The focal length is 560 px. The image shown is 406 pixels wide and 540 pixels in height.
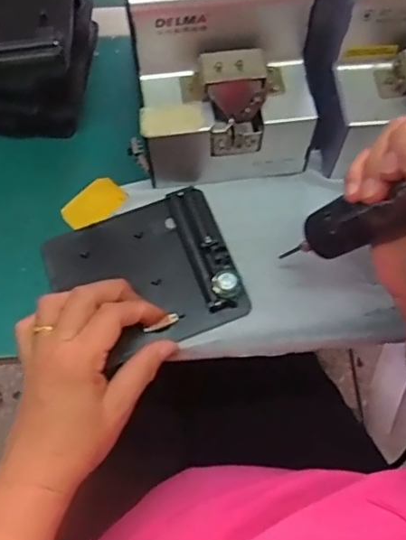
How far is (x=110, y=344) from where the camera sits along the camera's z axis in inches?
14.56

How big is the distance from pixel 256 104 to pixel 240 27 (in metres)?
0.054

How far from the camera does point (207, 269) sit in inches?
16.41

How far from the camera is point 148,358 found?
0.393 metres

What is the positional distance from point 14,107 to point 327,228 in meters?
0.264

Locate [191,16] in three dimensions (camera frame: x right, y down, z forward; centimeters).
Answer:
(-0.8, -16.9, 35.5)

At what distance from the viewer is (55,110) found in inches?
18.07

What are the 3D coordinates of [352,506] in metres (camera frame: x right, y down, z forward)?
(0.069, 0.108, 0.271)

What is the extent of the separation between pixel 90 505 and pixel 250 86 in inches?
17.12

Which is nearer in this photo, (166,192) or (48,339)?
(48,339)

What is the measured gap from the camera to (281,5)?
35.8cm

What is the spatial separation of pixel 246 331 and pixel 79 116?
0.235 meters

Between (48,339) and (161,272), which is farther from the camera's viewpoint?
(161,272)

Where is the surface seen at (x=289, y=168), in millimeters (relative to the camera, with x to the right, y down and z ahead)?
(71, -84, 448)

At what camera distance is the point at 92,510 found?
0.578m

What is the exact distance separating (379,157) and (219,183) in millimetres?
173

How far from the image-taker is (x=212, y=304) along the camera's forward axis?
1.337 feet

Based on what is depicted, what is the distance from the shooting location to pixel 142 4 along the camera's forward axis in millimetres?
343

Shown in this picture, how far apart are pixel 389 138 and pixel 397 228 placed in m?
0.055

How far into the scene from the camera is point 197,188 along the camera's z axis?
0.452 meters
